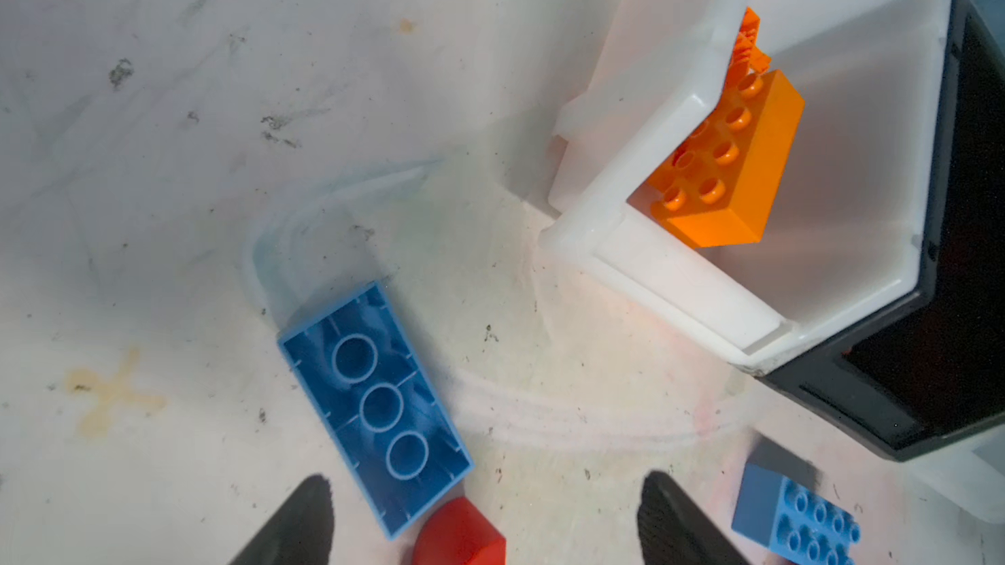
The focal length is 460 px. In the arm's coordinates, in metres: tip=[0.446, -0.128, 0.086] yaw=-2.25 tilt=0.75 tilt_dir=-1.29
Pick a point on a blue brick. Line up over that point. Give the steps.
Blue brick: pixel (377, 406)
Where the gripper would land: (406, 418)
Gap right in the image ≈ -0.008 m
Gap up in the image ≈ 0.004 m
Image right, in the arm's axes = (cos(yaw), sin(yaw)) = (cos(-2.25), sin(-2.25)) = (-0.628, -0.778)
Image up, in the arm's axes = (-sin(yaw), cos(yaw)) = (0.778, -0.628)
Move = gap right × image right + gap up × image up = -0.008 × (-0.628, -0.778) + 0.004 × (0.778, -0.628) = (0.008, 0.004) m
New position = tip + move = (0.446, -0.128) + (0.008, 0.004) = (0.454, -0.124) m
Length of the move = √(0.008² + 0.004²) = 0.009 m
Lined up before the move (within 0.02 m)? 0.009 < 0.02, so yes
